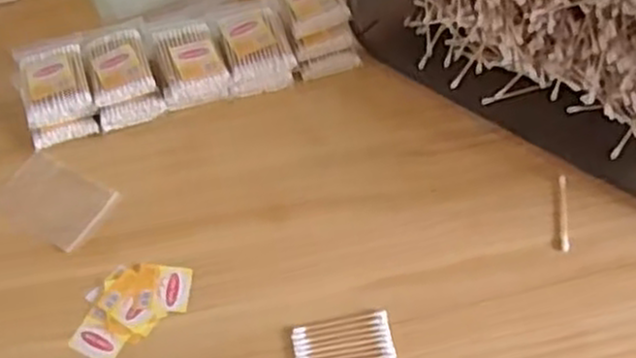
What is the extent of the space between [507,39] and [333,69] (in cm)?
15.9

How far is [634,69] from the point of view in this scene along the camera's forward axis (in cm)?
67.0

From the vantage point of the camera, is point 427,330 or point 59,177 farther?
point 59,177

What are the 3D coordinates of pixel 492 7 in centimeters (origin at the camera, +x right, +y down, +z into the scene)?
(15.3, -15.2, 68.6)

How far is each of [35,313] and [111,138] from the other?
173 millimetres

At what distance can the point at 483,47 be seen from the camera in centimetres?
71.6

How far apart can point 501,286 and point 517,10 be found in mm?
247

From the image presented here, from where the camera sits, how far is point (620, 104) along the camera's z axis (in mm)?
684

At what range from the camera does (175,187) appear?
25.48 inches

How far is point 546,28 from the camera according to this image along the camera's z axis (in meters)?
0.673

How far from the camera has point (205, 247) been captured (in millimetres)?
623

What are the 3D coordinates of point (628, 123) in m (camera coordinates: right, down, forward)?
(0.265, -0.048, 0.683)

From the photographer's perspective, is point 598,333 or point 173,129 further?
point 173,129

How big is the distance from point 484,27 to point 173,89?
0.285 m

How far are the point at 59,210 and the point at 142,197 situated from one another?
72mm

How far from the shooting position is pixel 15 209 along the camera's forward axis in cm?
63.7

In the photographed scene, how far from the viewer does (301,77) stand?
71.1 cm

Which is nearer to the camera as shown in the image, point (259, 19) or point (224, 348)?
point (224, 348)

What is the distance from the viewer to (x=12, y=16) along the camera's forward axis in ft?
2.584

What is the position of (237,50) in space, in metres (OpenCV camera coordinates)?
(-0.074, -0.117, 0.689)

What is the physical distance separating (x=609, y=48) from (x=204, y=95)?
35.2 centimetres
